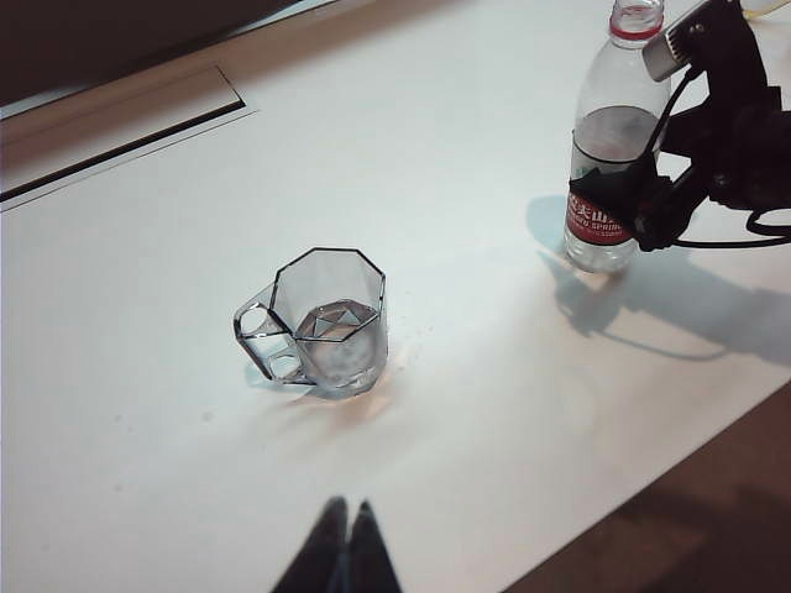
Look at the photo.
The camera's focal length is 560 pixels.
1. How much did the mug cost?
Can't tell from the photo
2. How far do I need to slide sideways to line up with the mug at (328,328)? Use a full sentence.
The arm's lateral step to align the jaws with the mug at (328,328) is 6.0 cm left.
3. if the hand moves 80 cm straight ahead, does it still fall short of the mug at (328,328)
No.
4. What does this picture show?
A clear glass mug with some clear liquid in it sits on a white table, with a black robotic gripper by a red-labelled plastic bottle at the right.
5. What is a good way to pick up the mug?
Grip it gently by the handle and keep it upright so nothing spills.
